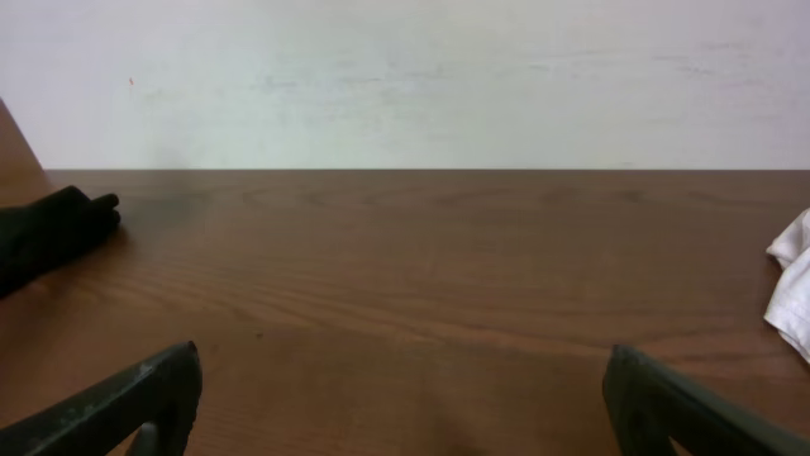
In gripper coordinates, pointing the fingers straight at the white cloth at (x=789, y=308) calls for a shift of 27.4 centimetres right and 10.2 centimetres down.
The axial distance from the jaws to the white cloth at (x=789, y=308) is 16.9 centimetres.
